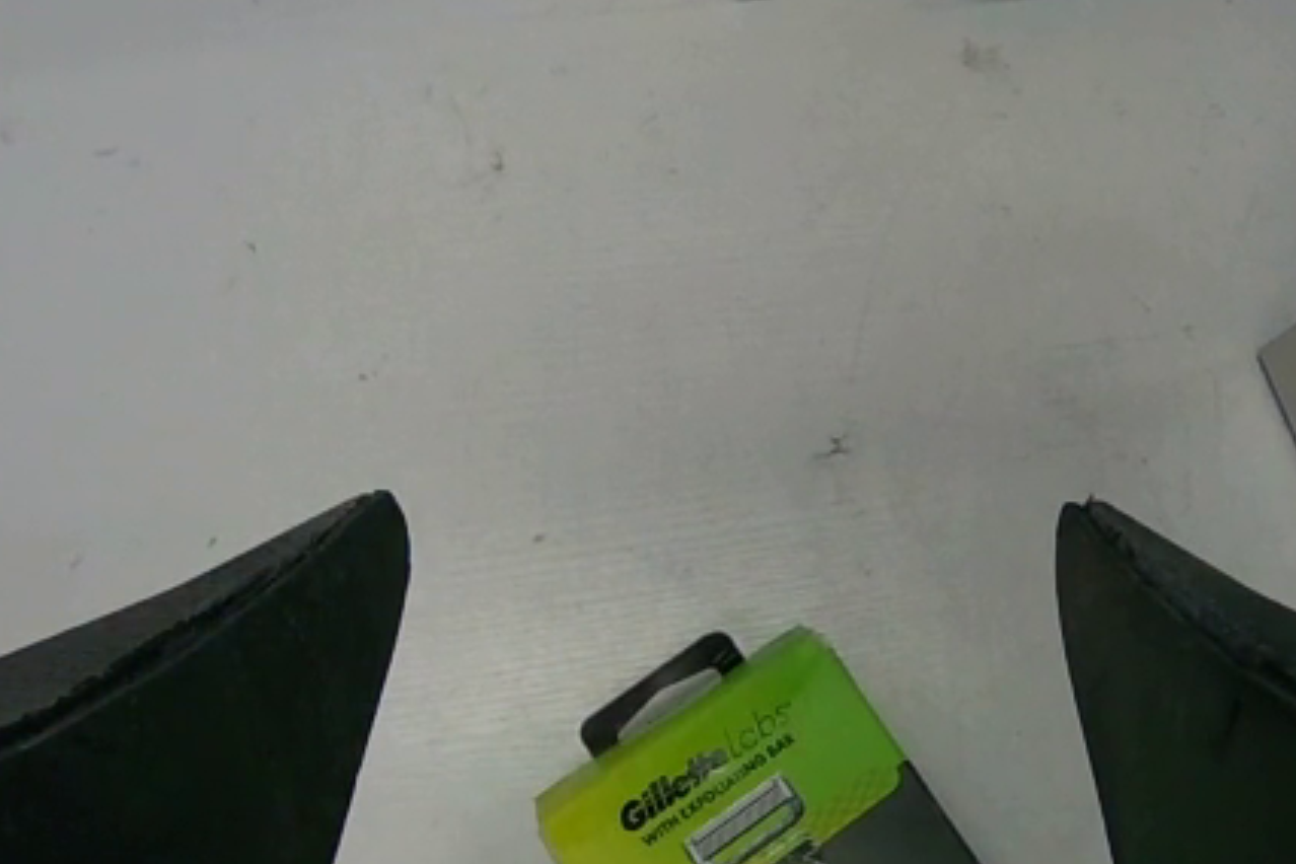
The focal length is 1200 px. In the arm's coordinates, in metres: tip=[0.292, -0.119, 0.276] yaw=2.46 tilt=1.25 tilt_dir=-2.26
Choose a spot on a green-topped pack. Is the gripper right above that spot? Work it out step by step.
Green-topped pack: at (756, 859)
Going straight down, the gripper lands at: (747, 698)
Gap right in the picture ≈ 0.003 m
Gap up in the picture ≈ -0.044 m
Picture right, in the arm's axes = (cos(yaw), sin(yaw)) = (cos(2.46), sin(2.46)) = (-0.777, 0.630)
Picture up, in the arm's axes = (-sin(yaw), cos(yaw)) = (-0.630, -0.777)
Move = gap right × picture right + gap up × picture up = 0.003 × (-0.777, 0.630) + (-0.044) × (-0.630, -0.777) = (0.025, 0.036) m
New position = tip + move = (0.292, -0.119) + (0.025, 0.036) = (0.317, -0.083) m
Distance to move = √(0.025² + 0.036²) = 0.044 m
Lined up (within 0.02 m)? 0.044 ≥ 0.02, so no
